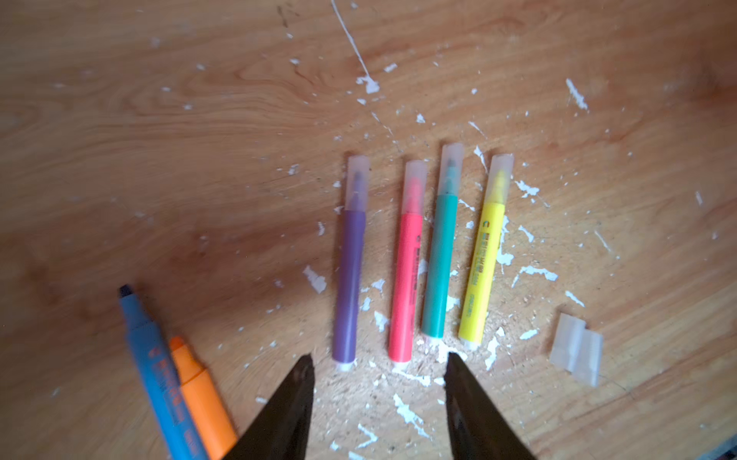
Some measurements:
**Which side of the blue pen at pixel [149, 349], left or right in the camera view, faces away from the pink pen at pixel [415, 173]?**
left

**If the camera image were flipped horizontally, on which side of the blue pen at pixel [149, 349] would the pink pen at pixel [415, 173] appear, right or left?**
left

**Would at least one of these be false in the camera view: 'the green pen at pixel [451, 160] is right of the gripper', 'the gripper is left of the green pen at pixel [451, 160]'?**
no

**Coming at the green pen at pixel [451, 160] from the same side as the orange pen at pixel [203, 401]: is that the right or left in the camera image?**
left

**Does the yellow pen at pixel [500, 171] fall inside the left half of the frame?**
no

**After a horizontal flip of this photo, the yellow pen at pixel [500, 171] would be on which side of the gripper: right or left?**
left

